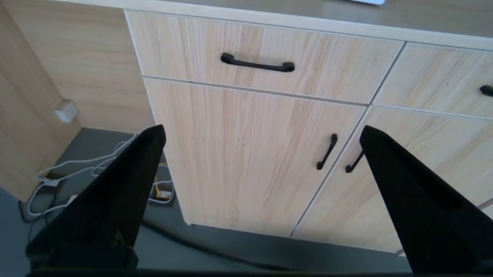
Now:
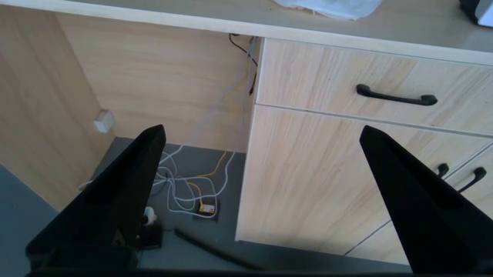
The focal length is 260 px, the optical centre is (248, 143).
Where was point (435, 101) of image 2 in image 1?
[292, 67]
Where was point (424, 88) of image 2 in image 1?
[281, 55]
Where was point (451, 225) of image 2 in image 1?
on the gripper
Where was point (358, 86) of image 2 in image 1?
[222, 55]
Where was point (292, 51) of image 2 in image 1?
[152, 22]
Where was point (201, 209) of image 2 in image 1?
[158, 195]
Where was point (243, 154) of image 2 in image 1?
hidden
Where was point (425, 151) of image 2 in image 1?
[311, 121]
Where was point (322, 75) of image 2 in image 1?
[187, 44]
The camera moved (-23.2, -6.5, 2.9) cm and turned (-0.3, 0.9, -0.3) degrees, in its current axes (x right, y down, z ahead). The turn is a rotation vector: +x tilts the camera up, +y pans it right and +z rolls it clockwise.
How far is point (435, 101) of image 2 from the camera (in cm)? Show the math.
Match in image 1: (292, 67)
Lens distortion: small
Corrected for the turn = (292, 67) rotated by (0.3, -0.9, 0.3) degrees = (288, 66)
Shift in x = 288 - 435 = -147 px
Pixels from centre = 288 - 248 = 40 px
Depth = (focal length * move right - pixels from centre * move ahead) / shift = (260 * (-23.2) - 40 * 2.9) / (-147) = (-6032 - 116) / (-147) = -6148 / (-147) = 41.8 cm
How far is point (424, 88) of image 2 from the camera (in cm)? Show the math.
Match in image 1: (281, 55)
Lens distortion: small
Corrected for the turn = (281, 55) rotated by (0.3, -0.9, 0.3) degrees = (277, 54)
Shift in x = 277 - 424 = -147 px
Pixels from centre = 277 - 248 = 29 px
Depth = (focal length * move right - pixels from centre * move ahead) / shift = (260 * (-23.2) - 29 * 2.9) / (-147) = (-6032 - 84.1) / (-147) = -6116.1 / (-147) = 41.6 cm
